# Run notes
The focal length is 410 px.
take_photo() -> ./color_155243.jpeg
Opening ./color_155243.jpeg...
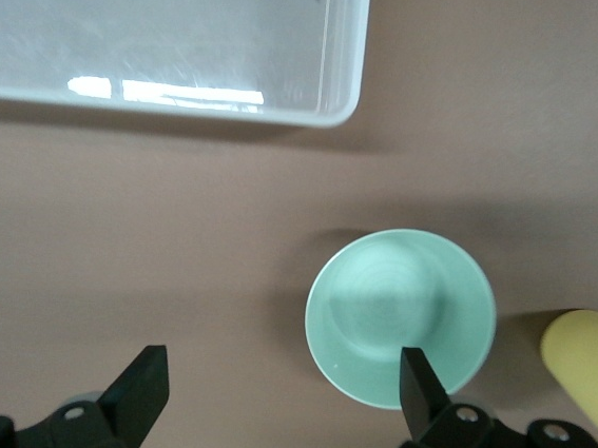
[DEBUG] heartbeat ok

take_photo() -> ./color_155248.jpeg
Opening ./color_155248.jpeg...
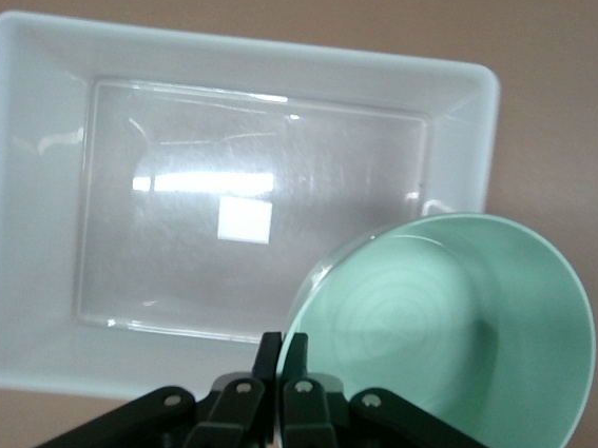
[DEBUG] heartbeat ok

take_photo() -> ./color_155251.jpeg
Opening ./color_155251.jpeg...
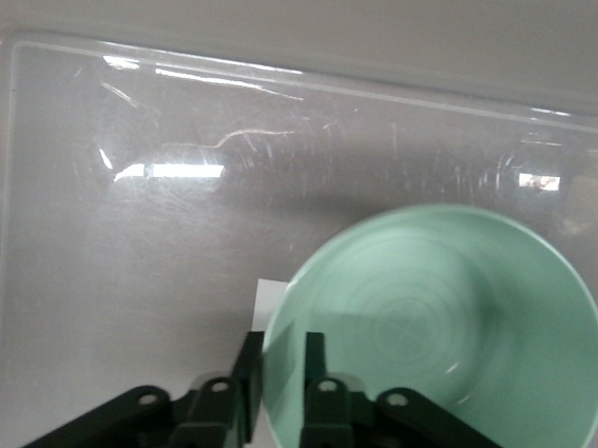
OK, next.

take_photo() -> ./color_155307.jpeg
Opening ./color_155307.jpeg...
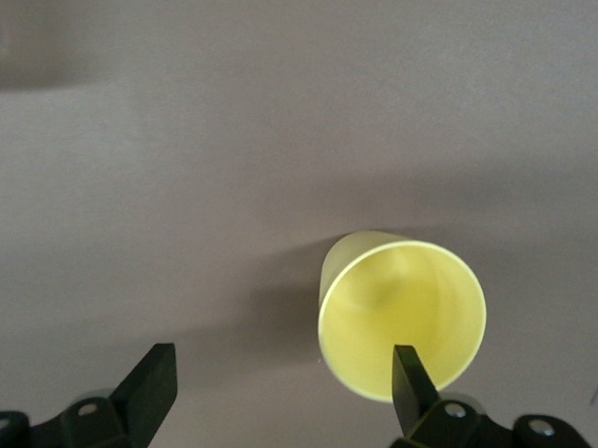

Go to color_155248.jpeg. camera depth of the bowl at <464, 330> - 19.6 centimetres
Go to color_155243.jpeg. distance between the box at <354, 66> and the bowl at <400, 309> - 17.4 centimetres
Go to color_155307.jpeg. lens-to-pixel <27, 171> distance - 24.5 centimetres
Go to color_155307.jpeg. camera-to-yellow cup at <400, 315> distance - 24.7 centimetres
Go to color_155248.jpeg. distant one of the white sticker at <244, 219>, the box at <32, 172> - the white sticker
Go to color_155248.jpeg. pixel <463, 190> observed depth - 28.0 centimetres
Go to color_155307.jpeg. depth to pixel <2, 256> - 25.2 centimetres
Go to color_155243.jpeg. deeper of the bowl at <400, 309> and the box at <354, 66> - the bowl
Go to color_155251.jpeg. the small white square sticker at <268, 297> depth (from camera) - 18.6 centimetres
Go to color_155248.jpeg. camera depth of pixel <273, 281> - 36.4 centimetres
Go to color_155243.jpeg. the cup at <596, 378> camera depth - 23.8 centimetres
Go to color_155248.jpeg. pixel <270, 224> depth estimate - 36.0 centimetres
